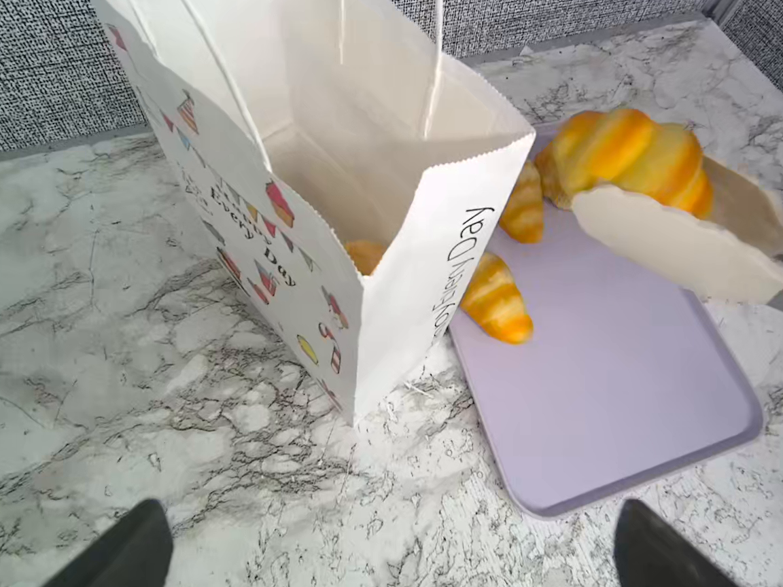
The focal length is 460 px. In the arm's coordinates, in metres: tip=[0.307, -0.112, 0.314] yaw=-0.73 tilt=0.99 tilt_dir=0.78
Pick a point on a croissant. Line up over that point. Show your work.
Croissant: at (633, 158)
Spot straight below the gripper: (345, 544)
Gap right in the image ~ 0.122 m
Gap up in the image ~ 0.144 m
Image right, in the arm's axes = (cos(yaw), sin(yaw)) = (cos(-0.73), sin(-0.73)) = (0.745, -0.667)
Image up, in the arm's axes = (-sin(yaw), cos(yaw)) = (0.667, 0.745)
Move = gap right * image right + gap up * image up = 0.122 * (0.745, -0.667) + 0.144 * (0.667, 0.745) = (0.187, 0.026) m
Goal = tip + move = (0.307, -0.112) + (0.187, 0.026) = (0.494, -0.086) m
Length of the move = sqrt(0.187**2 + 0.026**2) = 0.189 m
Lined up before moving (within 0.02 m)? 0.189 >= 0.02, so no
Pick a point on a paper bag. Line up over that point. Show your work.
Paper bag: at (315, 60)
Spot straight below the gripper: (345, 544)
Gap right in the image ~ -0.036 m
Gap up in the image ~ 0.260 m
Image right, in the arm's axes = (cos(yaw), sin(yaw)) = (cos(-0.73), sin(-0.73)) = (0.745, -0.667)
Image up, in the arm's axes = (-sin(yaw), cos(yaw)) = (0.667, 0.745)
Move = gap right * image right + gap up * image up = -0.036 * (0.745, -0.667) + 0.260 * (0.667, 0.745) = (0.147, 0.218) m
Goal = tip + move = (0.307, -0.112) + (0.147, 0.218) = (0.454, 0.106) m
Length of the move = sqrt(0.147**2 + 0.218**2) = 0.263 m
Lined up before moving (within 0.02 m)? 0.263 >= 0.02, so no
